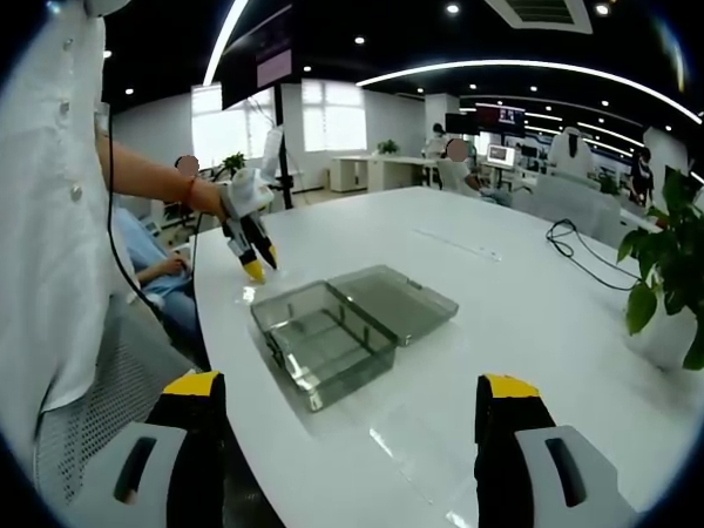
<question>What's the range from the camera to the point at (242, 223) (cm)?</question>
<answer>43.9cm</answer>
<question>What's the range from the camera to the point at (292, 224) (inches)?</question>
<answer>30.0in</answer>
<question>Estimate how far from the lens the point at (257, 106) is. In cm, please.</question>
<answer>396.5cm</answer>
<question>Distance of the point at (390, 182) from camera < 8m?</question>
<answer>yes</answer>
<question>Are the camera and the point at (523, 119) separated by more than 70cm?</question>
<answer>yes</answer>
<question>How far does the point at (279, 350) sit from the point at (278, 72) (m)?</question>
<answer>0.932m</answer>
